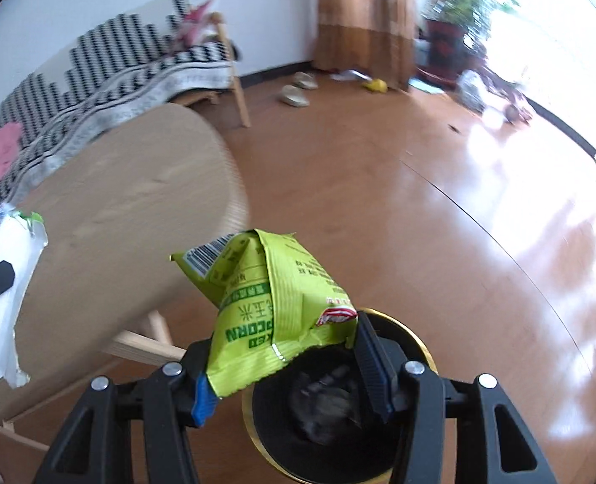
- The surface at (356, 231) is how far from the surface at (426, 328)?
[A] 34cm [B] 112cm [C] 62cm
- A
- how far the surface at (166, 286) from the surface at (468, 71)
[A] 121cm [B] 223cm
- B
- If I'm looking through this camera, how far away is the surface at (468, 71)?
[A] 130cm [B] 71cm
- A
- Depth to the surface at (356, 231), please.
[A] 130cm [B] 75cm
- B
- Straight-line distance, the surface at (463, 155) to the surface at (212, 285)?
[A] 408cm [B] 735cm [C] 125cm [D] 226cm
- C
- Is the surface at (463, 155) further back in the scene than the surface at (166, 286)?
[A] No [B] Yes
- B
